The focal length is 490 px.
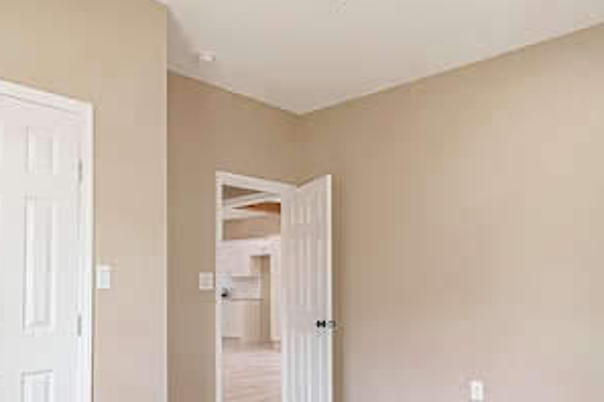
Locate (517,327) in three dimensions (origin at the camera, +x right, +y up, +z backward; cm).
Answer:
(140, -86, -324)

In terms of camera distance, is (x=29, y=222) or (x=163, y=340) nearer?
(x=29, y=222)

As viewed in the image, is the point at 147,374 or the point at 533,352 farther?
the point at 533,352

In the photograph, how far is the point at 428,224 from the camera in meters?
3.77

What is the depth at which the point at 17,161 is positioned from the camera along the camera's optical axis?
2124 mm

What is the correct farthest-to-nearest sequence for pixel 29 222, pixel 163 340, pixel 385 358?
1. pixel 385 358
2. pixel 163 340
3. pixel 29 222

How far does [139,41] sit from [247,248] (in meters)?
8.25

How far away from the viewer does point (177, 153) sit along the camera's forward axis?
368 centimetres

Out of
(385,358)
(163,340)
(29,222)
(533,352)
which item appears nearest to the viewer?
(29,222)

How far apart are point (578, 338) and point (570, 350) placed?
90 millimetres

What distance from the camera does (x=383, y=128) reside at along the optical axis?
4128 mm

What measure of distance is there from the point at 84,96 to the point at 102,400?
1515mm

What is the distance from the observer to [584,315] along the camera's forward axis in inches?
119

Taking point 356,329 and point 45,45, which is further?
point 356,329

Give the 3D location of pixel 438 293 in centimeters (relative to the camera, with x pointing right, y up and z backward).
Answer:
(99, -71, -363)

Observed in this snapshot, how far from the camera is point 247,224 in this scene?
10279mm

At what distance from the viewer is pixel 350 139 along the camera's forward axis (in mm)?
4336

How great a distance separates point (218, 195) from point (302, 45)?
1288 mm

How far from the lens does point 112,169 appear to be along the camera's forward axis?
2467mm

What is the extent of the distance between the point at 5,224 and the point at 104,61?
980 mm

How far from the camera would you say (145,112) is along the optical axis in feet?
8.76

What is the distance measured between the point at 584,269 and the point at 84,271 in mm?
2880

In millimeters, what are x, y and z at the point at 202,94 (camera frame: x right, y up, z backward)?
(-804, 801, -3905)
